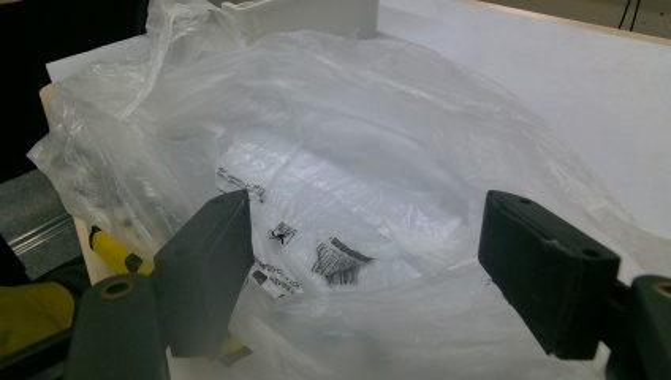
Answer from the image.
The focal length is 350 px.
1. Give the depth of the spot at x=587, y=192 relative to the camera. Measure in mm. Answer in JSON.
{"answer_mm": 220}
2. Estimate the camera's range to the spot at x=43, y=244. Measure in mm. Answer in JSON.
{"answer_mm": 1130}
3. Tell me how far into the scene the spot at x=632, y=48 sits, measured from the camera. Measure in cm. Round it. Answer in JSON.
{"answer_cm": 34}
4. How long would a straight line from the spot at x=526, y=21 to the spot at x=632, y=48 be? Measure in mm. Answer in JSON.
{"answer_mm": 113}
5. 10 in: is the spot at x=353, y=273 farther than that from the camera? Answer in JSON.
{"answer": false}
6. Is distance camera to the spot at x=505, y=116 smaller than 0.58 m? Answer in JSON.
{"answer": true}
